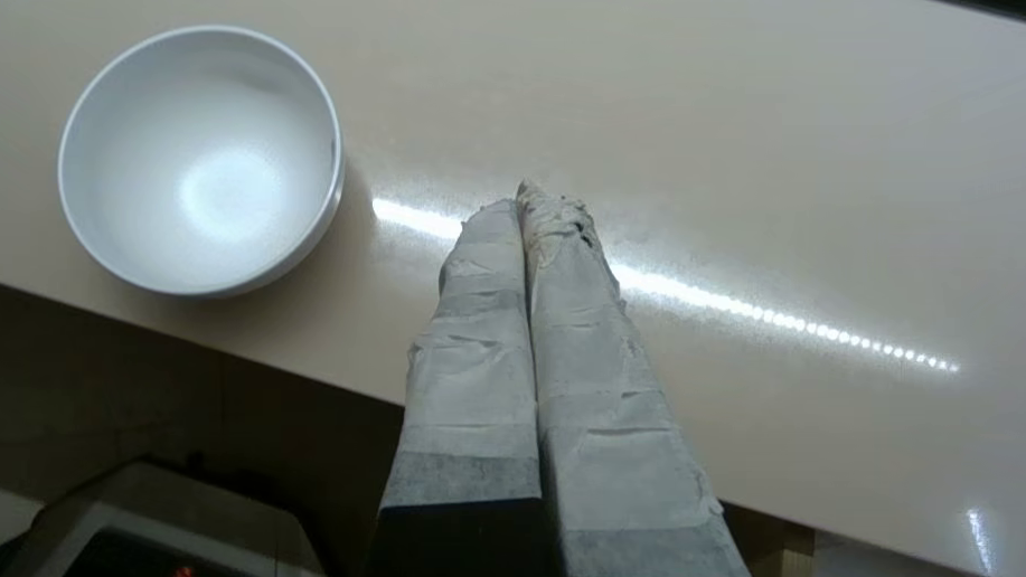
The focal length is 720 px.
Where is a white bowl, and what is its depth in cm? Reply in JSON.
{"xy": [198, 158], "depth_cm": 33.1}
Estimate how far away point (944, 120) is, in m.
0.36
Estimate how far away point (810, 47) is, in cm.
36.7
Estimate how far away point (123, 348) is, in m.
1.33
